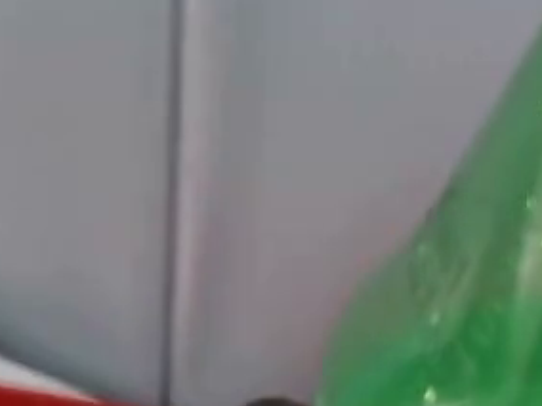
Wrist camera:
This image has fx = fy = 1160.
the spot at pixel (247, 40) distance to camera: 15.2 in
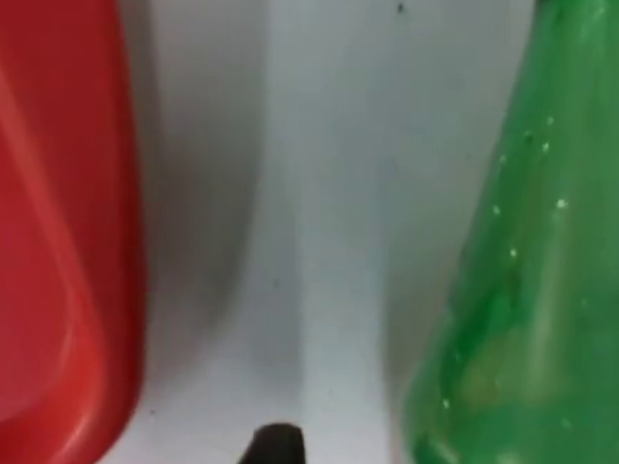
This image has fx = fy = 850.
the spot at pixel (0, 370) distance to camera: 5.7 in
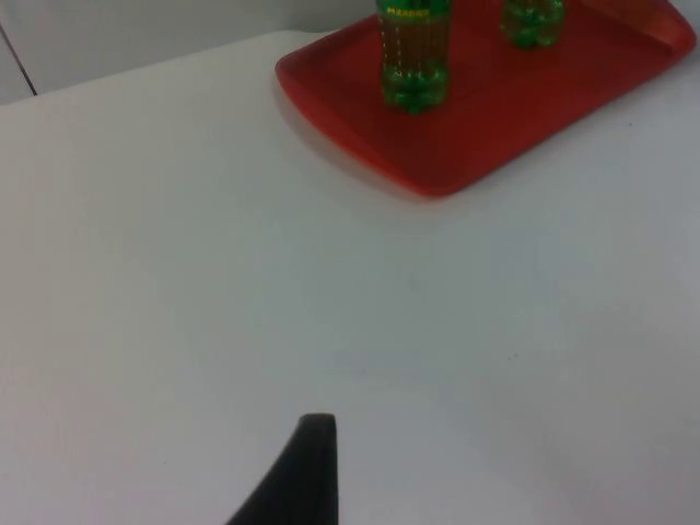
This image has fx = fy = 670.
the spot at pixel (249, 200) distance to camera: 22.7 in
